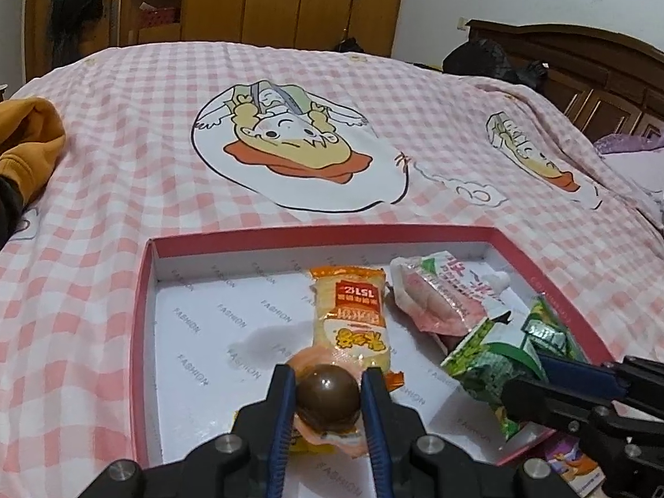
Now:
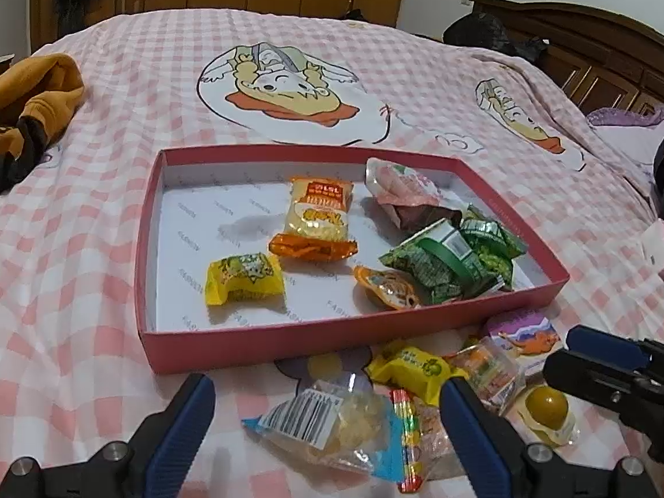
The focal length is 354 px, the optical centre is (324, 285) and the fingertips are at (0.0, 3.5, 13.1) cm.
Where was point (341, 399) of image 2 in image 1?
out of view
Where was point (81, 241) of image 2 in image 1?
[59, 372]
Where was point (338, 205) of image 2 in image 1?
[375, 319]
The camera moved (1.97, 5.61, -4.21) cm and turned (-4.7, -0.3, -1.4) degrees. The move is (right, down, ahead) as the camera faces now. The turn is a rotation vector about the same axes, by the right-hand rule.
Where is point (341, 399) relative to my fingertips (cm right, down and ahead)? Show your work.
In image 1: out of view, so can't triangulate
Depth by eye ≈ 12.9 cm
Right of the camera = (x - centre x) * depth / focal length = (341 - 324) * 12.9 / 354 = 0.6 cm
Down from the camera = (y - centre y) * depth / focal length = (399 - 285) * 12.9 / 354 = 4.2 cm
Offset = (right, down, depth) - fingertips = (0.6, 4.2, 12.9) - (0.0, 3.5, 13.1) = (0.6, 0.7, -0.2) cm
Between the fingers? yes
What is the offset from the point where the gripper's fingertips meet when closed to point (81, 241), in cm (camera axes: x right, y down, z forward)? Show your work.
In image 1: (59, 372)
Lens distortion: too large to triangulate
Depth by eye ≈ 18.3 cm
Right of the camera ≈ -15.3 cm
Down from the camera ≈ -2.8 cm
Offset = (right, down, depth) - fingertips = (-15.3, -2.8, 18.3) - (0.0, 3.5, 13.1) = (-15.3, -6.3, 5.2) cm
Between the fingers? no
